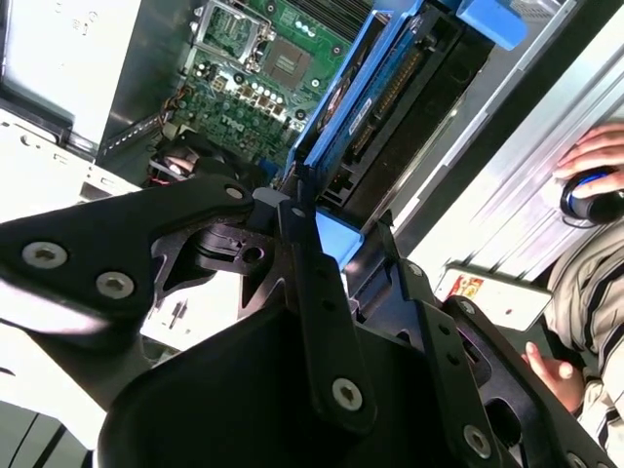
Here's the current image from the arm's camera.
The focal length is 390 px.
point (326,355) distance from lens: 7.1 centimetres
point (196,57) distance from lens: 39.3 centimetres
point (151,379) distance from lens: 6.1 centimetres
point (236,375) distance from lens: 6.8 centimetres
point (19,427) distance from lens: 112.5 centimetres
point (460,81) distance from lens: 12.4 centimetres
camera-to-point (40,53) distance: 26.9 centimetres
